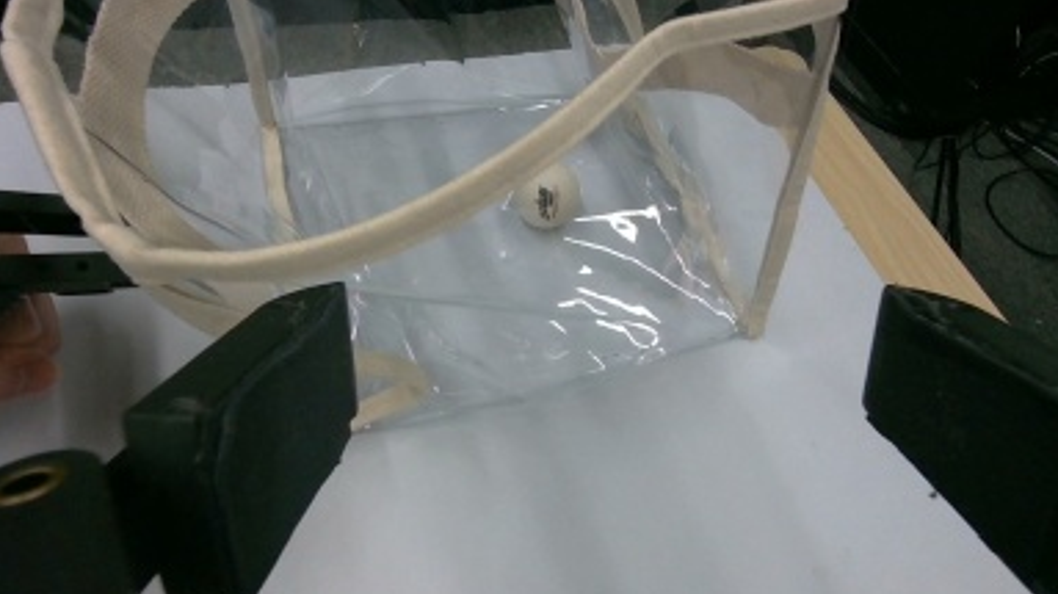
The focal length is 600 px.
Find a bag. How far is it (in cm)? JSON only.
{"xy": [388, 131], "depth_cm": 38.6}
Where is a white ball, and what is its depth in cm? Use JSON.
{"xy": [545, 200], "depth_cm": 34.3}
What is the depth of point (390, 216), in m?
0.128
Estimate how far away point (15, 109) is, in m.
0.343
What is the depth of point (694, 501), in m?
0.294
